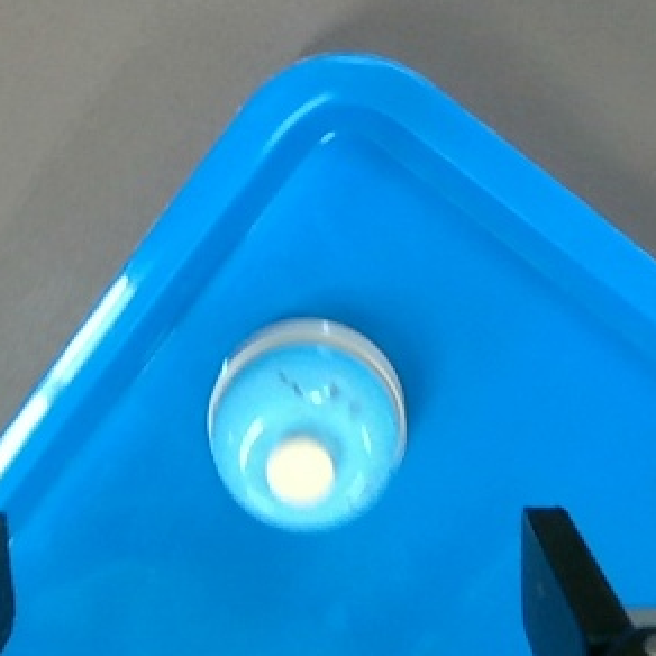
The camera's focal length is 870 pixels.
- Between the tray at (x=609, y=252) and the bell at (x=311, y=427), what's the distance?
- Just about 9.9 centimetres.
- Confirm or deny: the bell at (x=311, y=427) is wider than 9.6 centimetres. Reply YES or NO.
- NO.
- How far into the scene is the tray at (x=609, y=252), counting from the camera?
- I'd estimate 24.8 centimetres.
